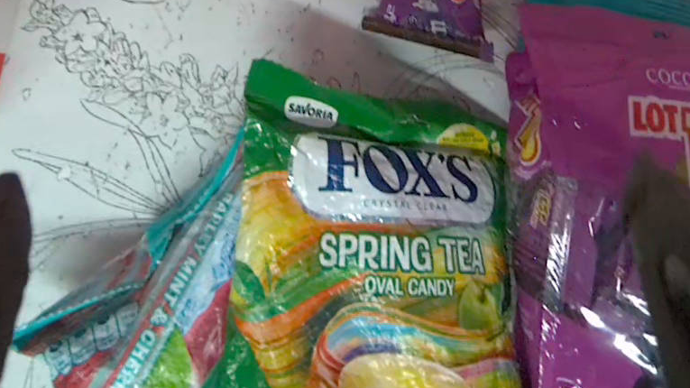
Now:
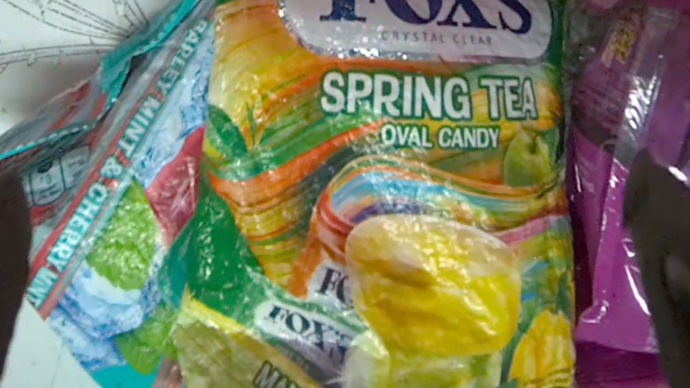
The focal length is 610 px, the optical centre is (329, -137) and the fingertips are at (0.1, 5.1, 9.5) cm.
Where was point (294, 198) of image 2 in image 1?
[299, 339]
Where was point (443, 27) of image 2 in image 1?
[409, 196]
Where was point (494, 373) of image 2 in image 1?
out of view
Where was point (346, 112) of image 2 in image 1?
[338, 266]
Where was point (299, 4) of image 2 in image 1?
[303, 178]
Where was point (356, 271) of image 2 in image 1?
out of view
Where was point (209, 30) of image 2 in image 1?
[235, 200]
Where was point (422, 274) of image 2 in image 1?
out of view
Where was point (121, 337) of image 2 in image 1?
out of view
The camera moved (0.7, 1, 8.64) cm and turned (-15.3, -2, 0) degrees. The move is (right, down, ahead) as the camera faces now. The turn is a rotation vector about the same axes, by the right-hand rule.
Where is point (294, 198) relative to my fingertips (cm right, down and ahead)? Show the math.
Same point in image 1: (299, 339)
Lens distortion: small, but non-square pixels can throw off triangulation
Depth ≈ 17.3 cm
Right of the camera ≈ -1.0 cm
Down from the camera ≈ 8.9 cm
Offset = (right, down, depth) - fingertips = (-1.0, 8.9, 17.3) - (0.1, 5.1, 9.5) = (-1.1, 3.8, 7.8) cm
Between the fingers? no
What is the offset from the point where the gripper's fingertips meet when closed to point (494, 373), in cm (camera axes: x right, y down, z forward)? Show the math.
Same point in image 1: out of view, so can't triangulate
Depth ≈ 17.3 cm
Right of the camera ≈ 4.7 cm
Down from the camera ≈ 13.5 cm
Offset = (right, down, depth) - fingertips = (4.7, 13.5, 17.3) - (0.1, 5.1, 9.5) = (4.6, 8.4, 7.8) cm
Between the fingers? no
